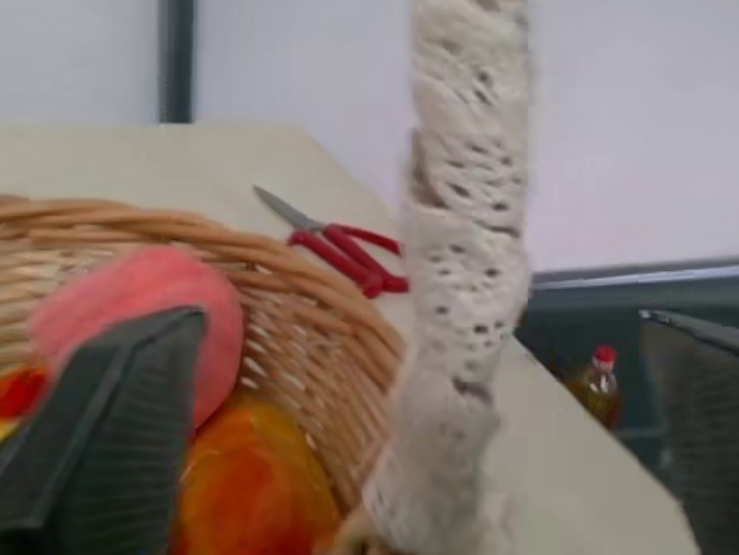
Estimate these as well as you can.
What's the camera depth reading for the point at column 94, row 400? No need to be exact. 67 mm
How far does the point at column 293, row 382 sit from the red-orange apple seen at column 250, row 516? No need to be exact. 61 mm
Depth to the red-orange apple seen at column 250, row 516, please. No need to be exact. 175 mm
